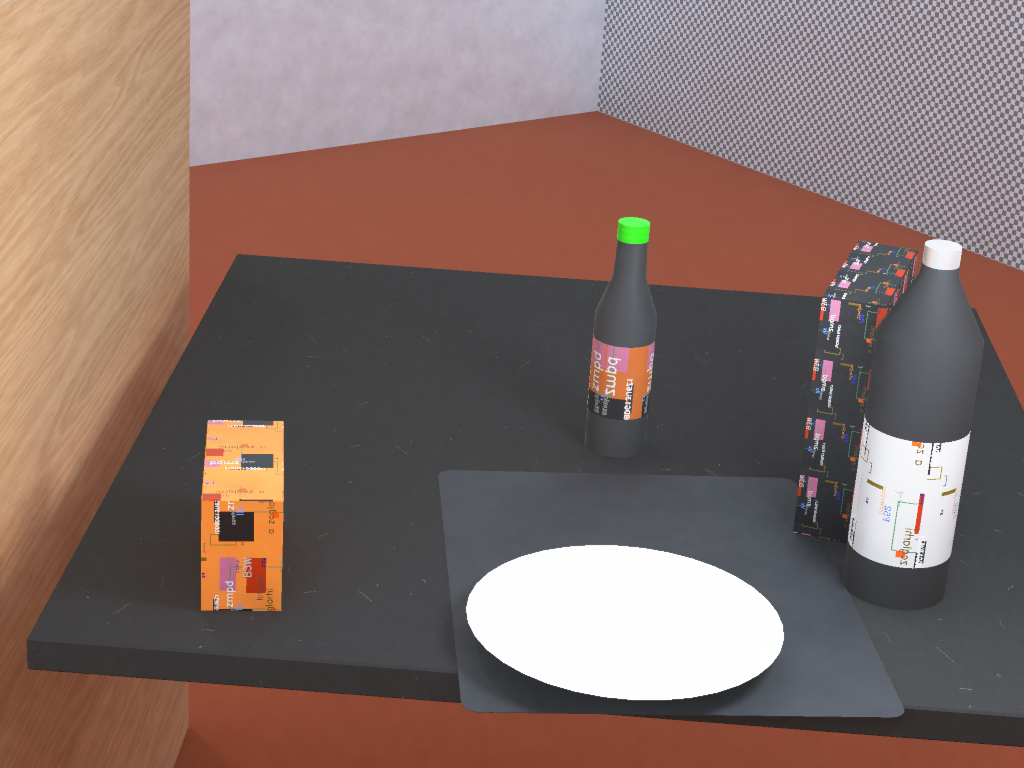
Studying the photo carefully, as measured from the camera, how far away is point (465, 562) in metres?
1.768

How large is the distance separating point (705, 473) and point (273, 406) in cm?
44.0

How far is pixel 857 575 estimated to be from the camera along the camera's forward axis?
1.747 metres

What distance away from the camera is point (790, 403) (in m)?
2.151

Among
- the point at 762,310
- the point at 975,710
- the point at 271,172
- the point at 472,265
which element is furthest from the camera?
the point at 271,172

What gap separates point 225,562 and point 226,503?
53 mm

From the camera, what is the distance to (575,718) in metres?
2.835

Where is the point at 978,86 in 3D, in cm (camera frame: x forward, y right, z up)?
(480.8, 109.6, 69.9)

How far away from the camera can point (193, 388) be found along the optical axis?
6.857 feet

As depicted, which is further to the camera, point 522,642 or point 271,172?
point 271,172

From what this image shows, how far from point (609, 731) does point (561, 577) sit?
3.706 feet

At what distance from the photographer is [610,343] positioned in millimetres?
1954

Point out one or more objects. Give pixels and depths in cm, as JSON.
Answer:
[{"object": "bottle", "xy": [915, 439], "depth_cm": 167.7}]

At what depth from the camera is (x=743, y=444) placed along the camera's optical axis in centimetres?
204.3

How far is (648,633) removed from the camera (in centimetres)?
166.3

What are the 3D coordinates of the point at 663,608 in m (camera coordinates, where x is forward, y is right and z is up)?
(1.704, 0.126, -0.187)

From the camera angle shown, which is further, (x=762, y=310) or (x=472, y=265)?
(x=472, y=265)

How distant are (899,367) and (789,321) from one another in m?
0.724
